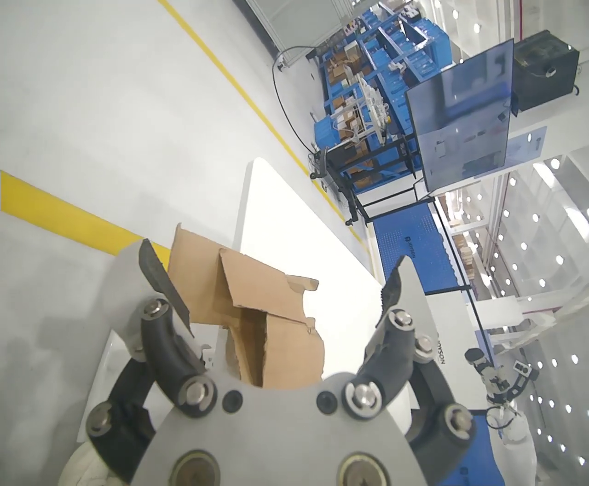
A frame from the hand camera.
Could you estimate how far the surface at column 487, row 140 is from the camera? Give it in metres.
Answer:
approx. 2.01 metres
farther from camera: the surface at column 320, row 70 than the surface at column 359, row 266?
Answer:
yes
Next, the distance between the surface at column 320, row 70 and the surface at column 450, row 334. Give it in metres.
Answer:
approx. 5.64 metres
Length of the straight line joining the surface at column 487, row 140 and the surface at column 372, row 189? Give it in metres.
Answer:
approx. 1.53 metres
Which one is closer up, the surface at column 450, row 334 or the surface at column 341, row 344?
Answer:
the surface at column 341, row 344
